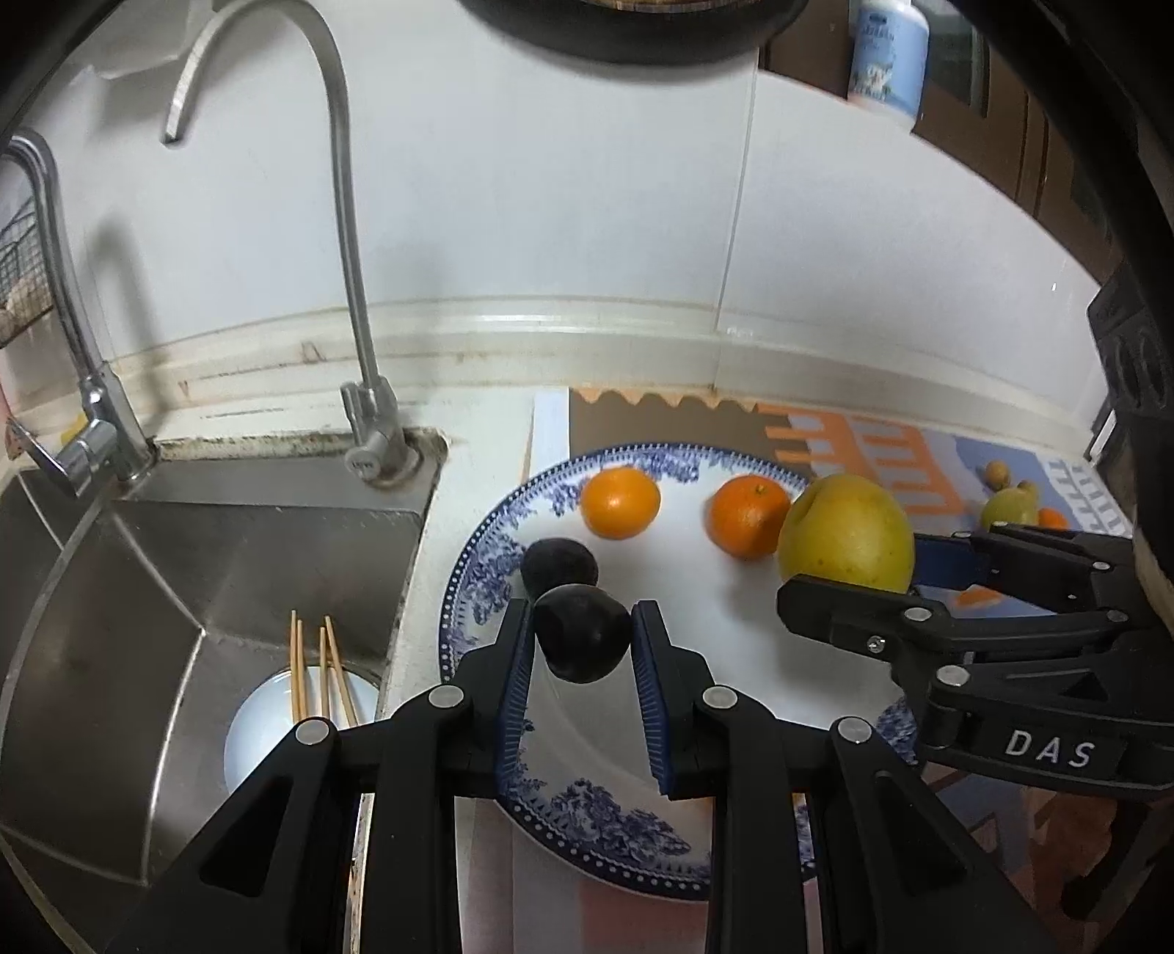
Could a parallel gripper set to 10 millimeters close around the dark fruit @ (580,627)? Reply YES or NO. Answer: NO
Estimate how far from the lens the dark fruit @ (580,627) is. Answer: 108 millimeters
